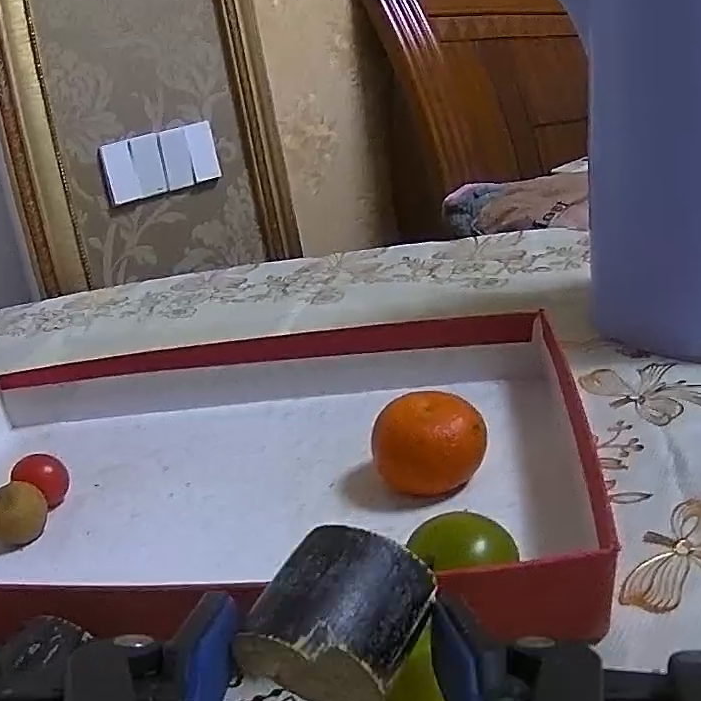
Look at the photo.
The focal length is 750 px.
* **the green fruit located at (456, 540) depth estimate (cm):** 21.5
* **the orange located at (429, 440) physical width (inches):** 1.7
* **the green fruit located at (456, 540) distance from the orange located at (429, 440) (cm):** 6.9
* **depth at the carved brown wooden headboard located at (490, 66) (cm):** 124.7
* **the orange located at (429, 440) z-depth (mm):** 277
